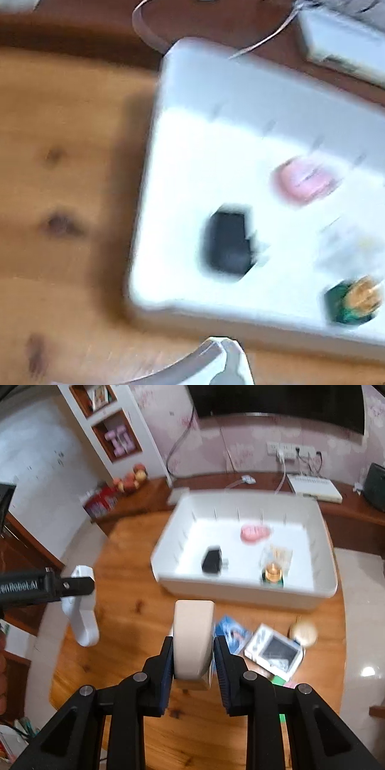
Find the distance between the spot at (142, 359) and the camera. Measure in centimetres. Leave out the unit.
30.9
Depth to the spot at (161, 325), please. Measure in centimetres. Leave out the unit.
30.3
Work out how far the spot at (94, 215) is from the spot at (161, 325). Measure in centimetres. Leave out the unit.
11.3
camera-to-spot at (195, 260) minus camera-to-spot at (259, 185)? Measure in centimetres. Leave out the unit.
-6.3
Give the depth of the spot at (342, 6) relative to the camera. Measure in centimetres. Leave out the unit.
125.5
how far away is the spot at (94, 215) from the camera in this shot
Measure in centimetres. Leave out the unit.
35.9
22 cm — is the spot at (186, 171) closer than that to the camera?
no
